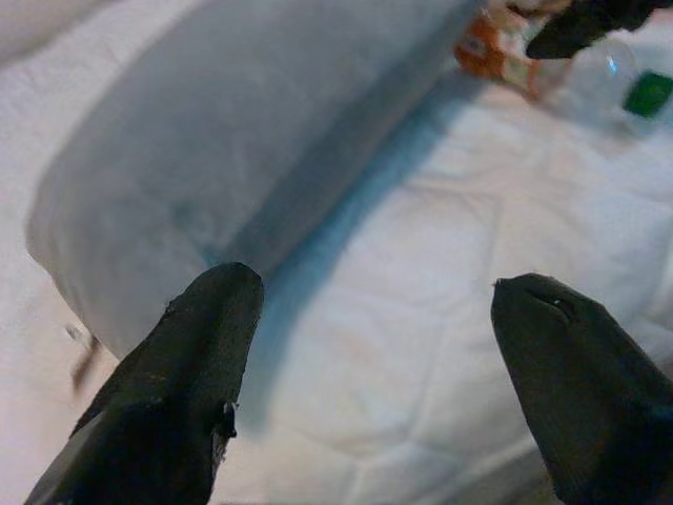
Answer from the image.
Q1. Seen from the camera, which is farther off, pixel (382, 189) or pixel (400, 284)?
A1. That would be pixel (382, 189).

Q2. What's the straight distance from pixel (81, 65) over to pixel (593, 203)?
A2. About 31.9 inches, straight-line.

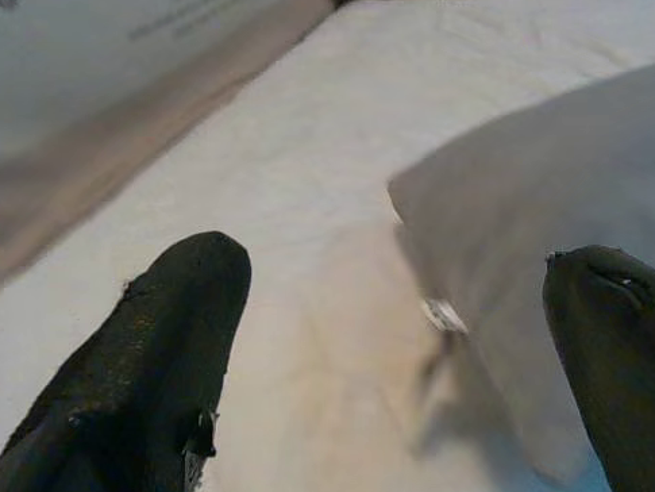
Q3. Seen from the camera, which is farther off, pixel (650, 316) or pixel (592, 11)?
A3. That would be pixel (592, 11).

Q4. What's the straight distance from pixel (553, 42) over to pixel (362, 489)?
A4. About 26.7 inches, straight-line.

